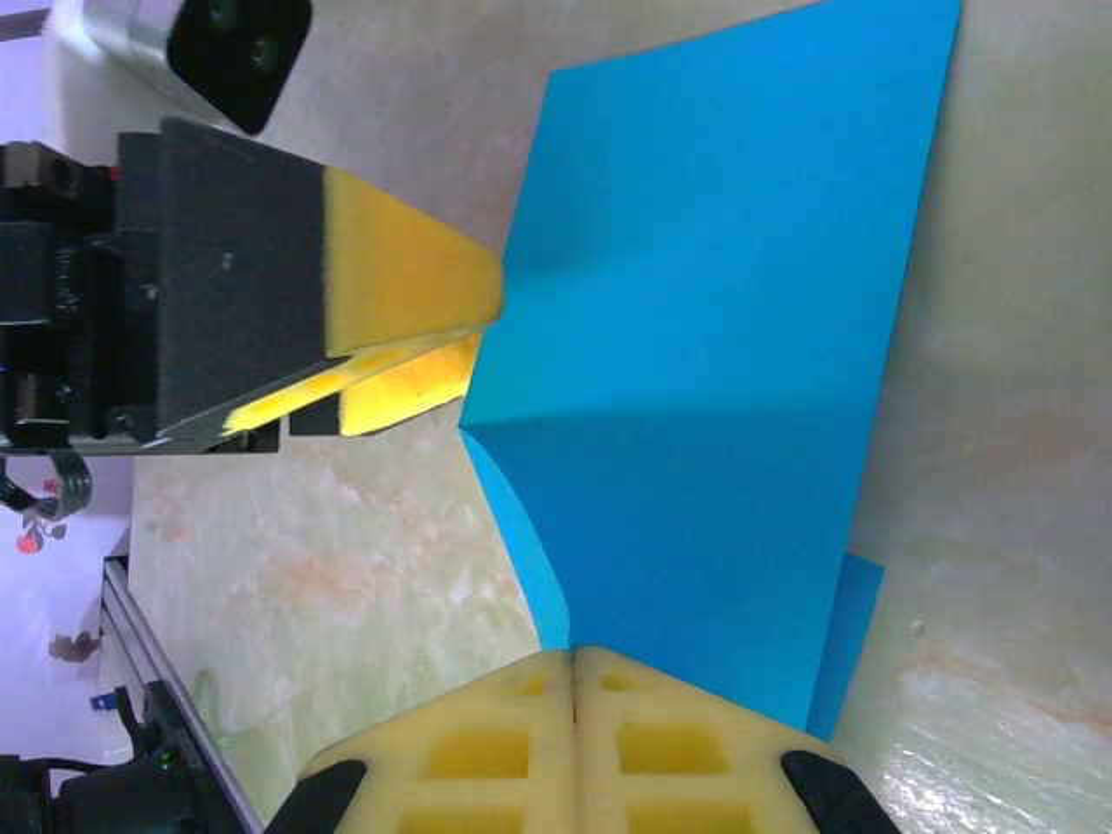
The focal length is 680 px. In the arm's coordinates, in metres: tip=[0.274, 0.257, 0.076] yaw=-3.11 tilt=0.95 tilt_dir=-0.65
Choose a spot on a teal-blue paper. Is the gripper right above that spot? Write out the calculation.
Teal-blue paper: pixel (673, 395)
Where the gripper would land: (754, 632)
Gap right in the image ~ -0.017 m
Gap up in the image ~ 0.046 m
Image right, in the arm's axes = (cos(yaw), sin(yaw)) = (cos(-3.11), sin(-3.11)) = (-1.000, -0.032)
Image up, in the arm's axes = (-sin(yaw), cos(yaw)) = (0.032, -1.000)
Move = gap right * image right + gap up * image up = -0.017 * (-1.000, -0.032) + 0.046 * (0.032, -1.000) = (0.018, -0.045) m
Goal = tip + move = (0.274, 0.257) + (0.018, -0.045) = (0.292, 0.212) m
Length of the move = sqrt(0.018**2 + (-0.045)**2) = 0.048 m
Lined up (within 0.02 m)? 0.048 >= 0.02, so no
